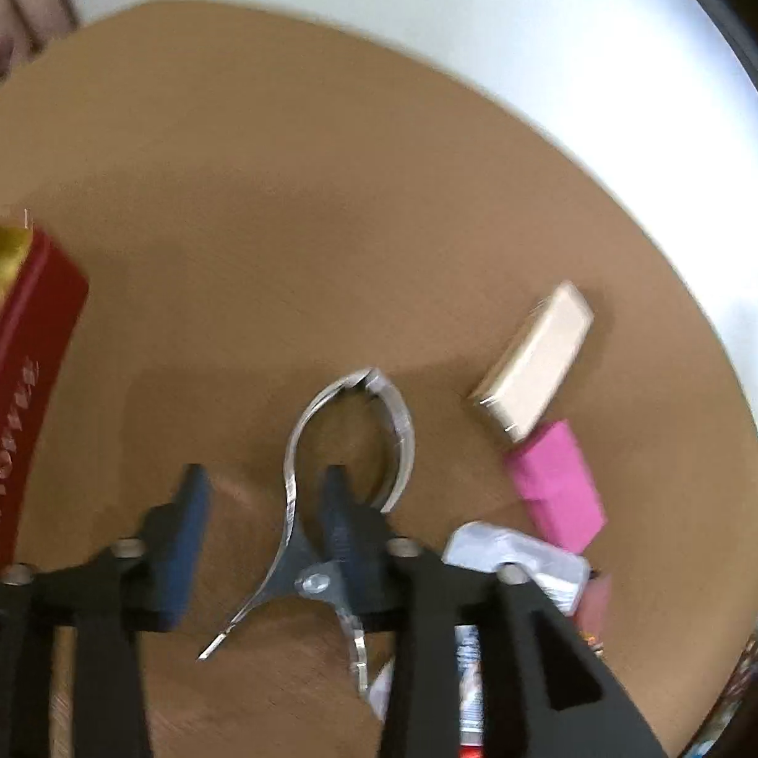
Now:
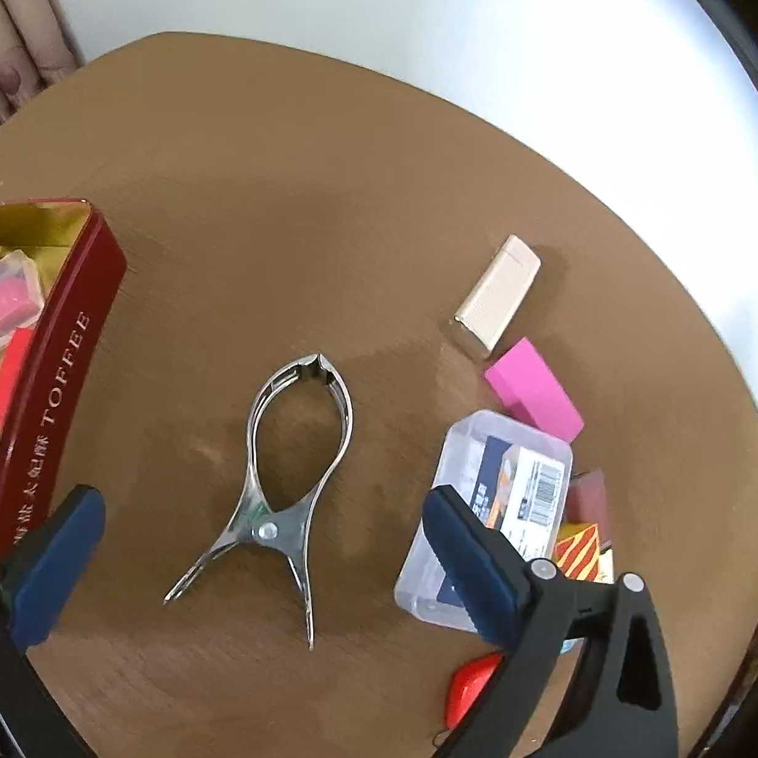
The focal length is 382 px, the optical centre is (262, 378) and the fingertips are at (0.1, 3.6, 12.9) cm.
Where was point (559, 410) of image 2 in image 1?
[583, 508]
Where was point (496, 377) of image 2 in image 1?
[523, 470]
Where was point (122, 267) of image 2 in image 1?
[82, 293]
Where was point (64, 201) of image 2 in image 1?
[10, 221]
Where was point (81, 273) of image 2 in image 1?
[26, 311]
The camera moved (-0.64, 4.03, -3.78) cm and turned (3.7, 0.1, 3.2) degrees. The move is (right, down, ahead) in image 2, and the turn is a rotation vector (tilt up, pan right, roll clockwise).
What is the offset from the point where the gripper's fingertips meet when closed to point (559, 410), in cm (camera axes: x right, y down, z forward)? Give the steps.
In image 1: (583, 508)
Lens distortion: too large to triangulate
Depth by eye ≈ 14.7 cm
Right of the camera ≈ 14.8 cm
Down from the camera ≈ 1.6 cm
Offset = (right, down, depth) - fingertips = (14.8, 1.6, 14.7) - (0.1, 3.6, 12.9) = (14.7, -2.0, 1.8) cm
Between the fingers? no
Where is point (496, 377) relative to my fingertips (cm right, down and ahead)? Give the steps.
In image 1: (523, 470)
Lens distortion: too large to triangulate
Depth by eye ≈ 16.3 cm
Right of the camera ≈ 11.6 cm
Down from the camera ≈ -0.1 cm
Offset = (right, down, depth) - fingertips = (11.6, -0.1, 16.3) - (0.1, 3.6, 12.9) = (11.5, -3.7, 3.4) cm
Between the fingers? no
